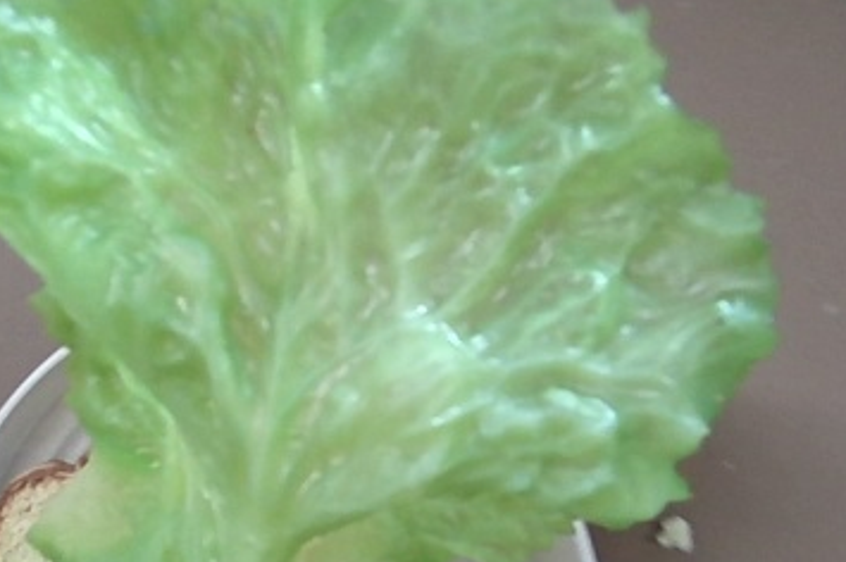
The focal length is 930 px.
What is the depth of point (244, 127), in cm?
11.4
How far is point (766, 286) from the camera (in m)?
0.131
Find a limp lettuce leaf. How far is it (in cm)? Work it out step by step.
Location: (408, 291)
Opposite edges: (70, 389), (616, 10)
Apparent size = √((616 - 70)² + (389 - 10)²) = 665 px
Actual size ≈ 8.6 cm
Depth = focal length · actual size / apparent size = 930 · 8.6 / 665 = 12.0 cm
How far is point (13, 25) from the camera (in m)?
0.112
